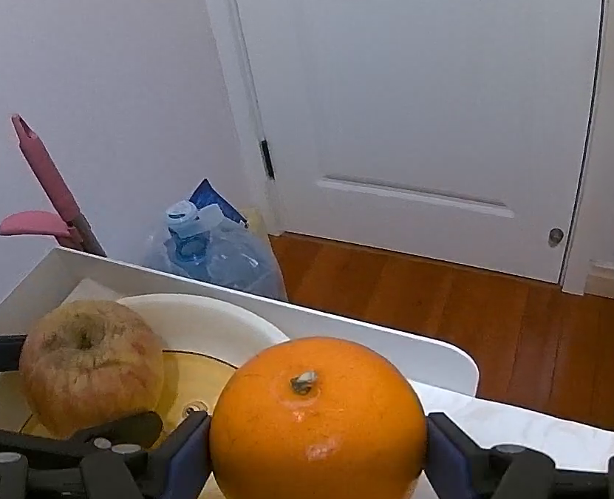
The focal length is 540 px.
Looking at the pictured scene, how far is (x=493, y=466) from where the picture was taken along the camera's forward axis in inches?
3.71

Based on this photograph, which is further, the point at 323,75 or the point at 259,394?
the point at 323,75

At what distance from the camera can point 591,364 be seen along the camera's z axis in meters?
1.105

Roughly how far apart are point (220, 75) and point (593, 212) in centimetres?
91.2

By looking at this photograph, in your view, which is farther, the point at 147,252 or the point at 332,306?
the point at 332,306

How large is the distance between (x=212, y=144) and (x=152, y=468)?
1244mm

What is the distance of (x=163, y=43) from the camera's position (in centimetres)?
105.8

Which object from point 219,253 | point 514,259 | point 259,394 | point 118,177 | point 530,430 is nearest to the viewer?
point 259,394

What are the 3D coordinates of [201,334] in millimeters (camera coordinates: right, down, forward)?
(-56, 45, 287)

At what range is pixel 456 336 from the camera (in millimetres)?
1224

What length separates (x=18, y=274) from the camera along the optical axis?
832 mm

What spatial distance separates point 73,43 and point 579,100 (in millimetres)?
939

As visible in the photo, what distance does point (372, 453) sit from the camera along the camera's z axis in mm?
113

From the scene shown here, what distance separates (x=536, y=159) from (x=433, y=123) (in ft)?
0.767

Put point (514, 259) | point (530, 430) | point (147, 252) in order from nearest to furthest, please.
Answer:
point (530, 430), point (147, 252), point (514, 259)

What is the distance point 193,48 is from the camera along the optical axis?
1148mm

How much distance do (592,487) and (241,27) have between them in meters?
1.239

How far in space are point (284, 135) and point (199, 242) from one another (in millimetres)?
519

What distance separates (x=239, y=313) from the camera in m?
0.275

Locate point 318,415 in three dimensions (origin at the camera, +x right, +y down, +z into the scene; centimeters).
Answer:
(0.3, 3.6, 11.5)

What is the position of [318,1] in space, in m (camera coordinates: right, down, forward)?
(0.023, -0.514, 1.063)

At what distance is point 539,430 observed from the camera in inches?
9.21

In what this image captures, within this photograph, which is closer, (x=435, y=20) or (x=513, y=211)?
(x=435, y=20)
